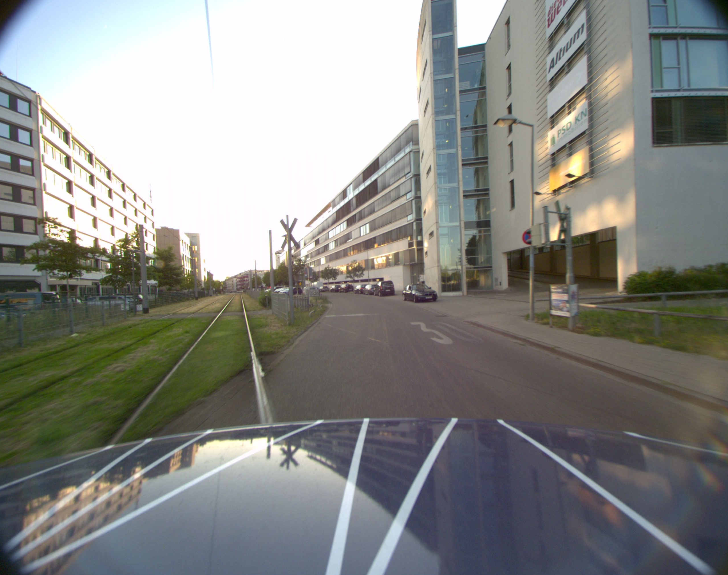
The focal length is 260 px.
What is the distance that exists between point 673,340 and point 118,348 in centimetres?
1446

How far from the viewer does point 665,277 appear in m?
10.2

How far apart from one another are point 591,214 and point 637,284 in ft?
17.7

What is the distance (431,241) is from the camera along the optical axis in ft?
84.3

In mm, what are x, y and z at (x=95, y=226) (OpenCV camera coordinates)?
(-40451, -9108, 39881)

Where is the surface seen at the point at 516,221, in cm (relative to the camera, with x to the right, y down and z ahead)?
(1273, -546, 2147)

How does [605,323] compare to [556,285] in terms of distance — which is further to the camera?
[556,285]

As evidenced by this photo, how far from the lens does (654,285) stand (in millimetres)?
10344

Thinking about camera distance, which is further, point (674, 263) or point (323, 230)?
point (323, 230)

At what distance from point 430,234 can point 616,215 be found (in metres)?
14.8

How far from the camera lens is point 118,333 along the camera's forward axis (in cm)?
1087

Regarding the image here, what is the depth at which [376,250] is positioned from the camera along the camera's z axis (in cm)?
4780

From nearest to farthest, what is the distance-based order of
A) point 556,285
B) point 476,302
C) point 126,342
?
point 126,342 < point 476,302 < point 556,285

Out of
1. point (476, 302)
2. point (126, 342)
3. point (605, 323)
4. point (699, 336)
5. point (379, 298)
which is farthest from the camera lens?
point (379, 298)

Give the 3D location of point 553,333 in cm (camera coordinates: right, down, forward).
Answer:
(544, 131, 739)

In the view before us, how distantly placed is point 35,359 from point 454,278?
26.8 meters

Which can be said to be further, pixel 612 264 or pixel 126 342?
pixel 612 264

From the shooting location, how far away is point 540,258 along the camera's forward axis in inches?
1285

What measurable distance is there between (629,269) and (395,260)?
1201 inches

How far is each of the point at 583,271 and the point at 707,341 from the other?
2560cm

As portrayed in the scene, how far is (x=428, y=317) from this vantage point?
13.0 meters

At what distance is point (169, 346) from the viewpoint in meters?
7.55

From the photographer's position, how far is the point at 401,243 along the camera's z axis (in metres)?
40.0
